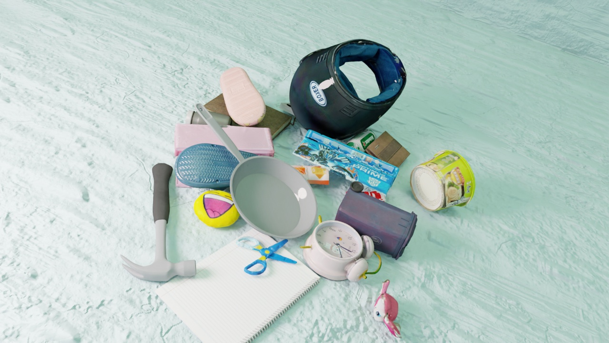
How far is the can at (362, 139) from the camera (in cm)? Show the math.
Opposite edges: (346, 144), (373, 131)
Physical span ≈ 8.1 cm
Span in the image = sqrt((373 - 346)^2 + (144 - 131)^2) = 30 px
Focal length ≈ 440 px
Depth = focal length * physical span / span in the image = 440 * 8.1 / 30 = 118.8 cm
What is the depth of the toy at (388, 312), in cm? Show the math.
Opposite edges: (388, 279), (393, 335)
Physical span ≈ 10.1 cm
Span in the image = sqrt((393 - 388)^2 + (335 - 279)^2) = 56 px
Depth = focal length * physical span / span in the image = 440 * 10.1 / 56 = 79.4 cm
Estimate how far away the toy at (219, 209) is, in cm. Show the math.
Opposite edges: (193, 208), (236, 208)
Physical span ≈ 8.8 cm
Span in the image = 236 - 193 = 43 px
Depth = focal length * physical span / span in the image = 440 * 8.8 / 43 = 90.0 cm
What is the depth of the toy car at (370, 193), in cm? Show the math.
Opposite edges: (348, 189), (385, 197)
Physical span ≈ 9.0 cm
Span in the image = sqrt((385 - 348)^2 + (197 - 189)^2) = 38 px
Depth = focal length * physical span / span in the image = 440 * 9.0 / 38 = 104.2 cm
